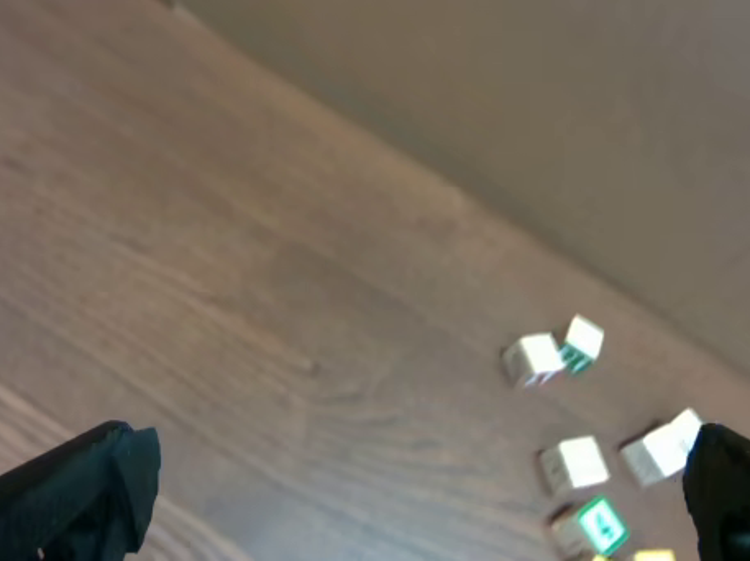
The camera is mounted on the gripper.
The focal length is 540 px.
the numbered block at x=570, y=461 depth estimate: 36.6 cm
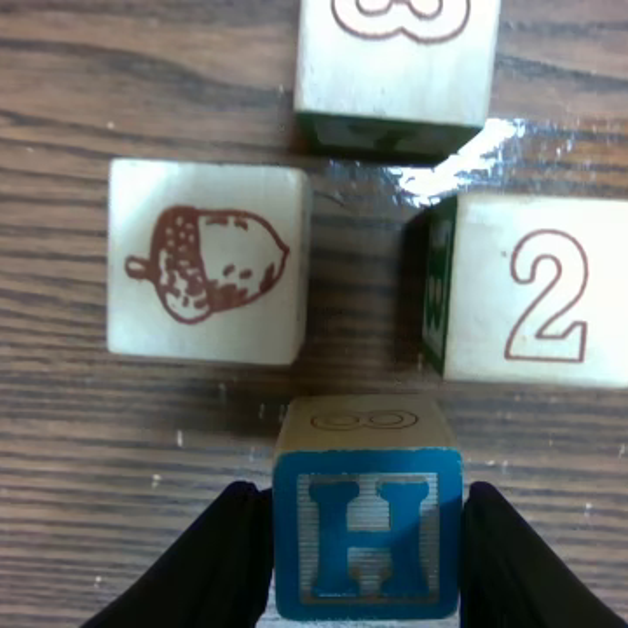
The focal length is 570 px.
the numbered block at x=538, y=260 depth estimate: 8.6 cm
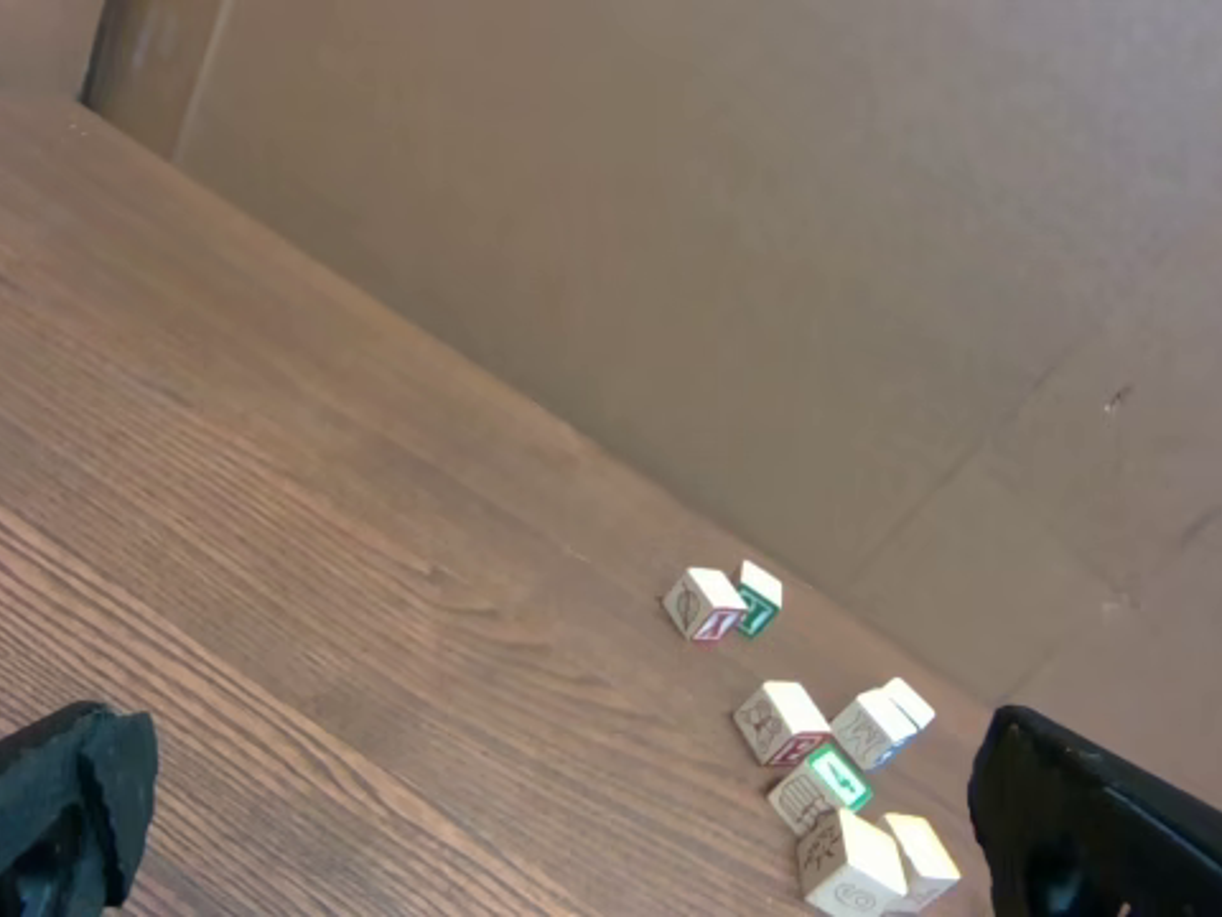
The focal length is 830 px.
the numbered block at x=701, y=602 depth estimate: 47.1 cm
